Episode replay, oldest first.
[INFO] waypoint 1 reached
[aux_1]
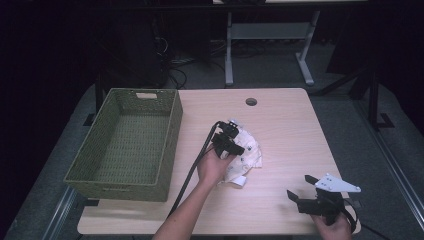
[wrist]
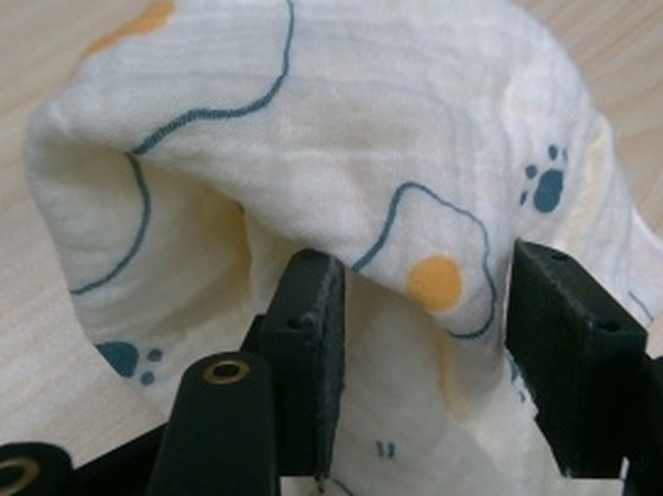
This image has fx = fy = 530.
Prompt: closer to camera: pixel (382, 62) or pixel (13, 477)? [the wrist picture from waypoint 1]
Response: pixel (13, 477)

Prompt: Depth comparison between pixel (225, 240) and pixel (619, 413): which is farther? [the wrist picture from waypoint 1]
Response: pixel (225, 240)

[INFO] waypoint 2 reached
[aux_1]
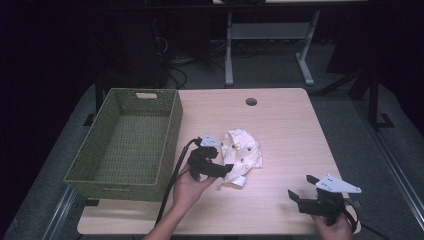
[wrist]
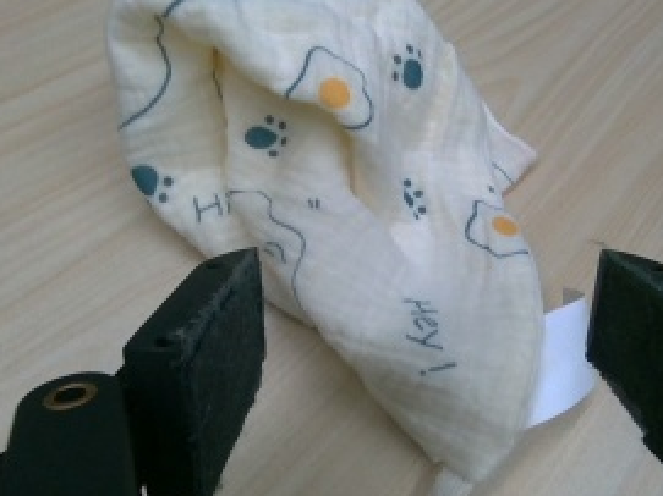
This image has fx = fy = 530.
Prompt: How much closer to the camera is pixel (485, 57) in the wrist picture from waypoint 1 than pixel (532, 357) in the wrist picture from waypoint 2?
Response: 4.5 centimeters

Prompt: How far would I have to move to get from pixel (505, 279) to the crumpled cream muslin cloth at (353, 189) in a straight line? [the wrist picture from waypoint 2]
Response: 5.8 centimeters

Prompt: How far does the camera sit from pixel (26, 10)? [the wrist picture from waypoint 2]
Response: 24.9 centimeters

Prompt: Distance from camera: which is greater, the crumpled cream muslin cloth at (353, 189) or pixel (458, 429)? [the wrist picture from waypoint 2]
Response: the crumpled cream muslin cloth at (353, 189)

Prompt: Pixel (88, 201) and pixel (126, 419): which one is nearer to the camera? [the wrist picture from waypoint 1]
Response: pixel (88, 201)

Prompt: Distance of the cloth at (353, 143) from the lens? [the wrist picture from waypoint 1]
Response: 9.1 centimeters

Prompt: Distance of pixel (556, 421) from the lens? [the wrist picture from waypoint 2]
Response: 17.4 centimeters

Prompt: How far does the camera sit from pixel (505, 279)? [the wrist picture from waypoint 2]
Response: 16.9 centimeters

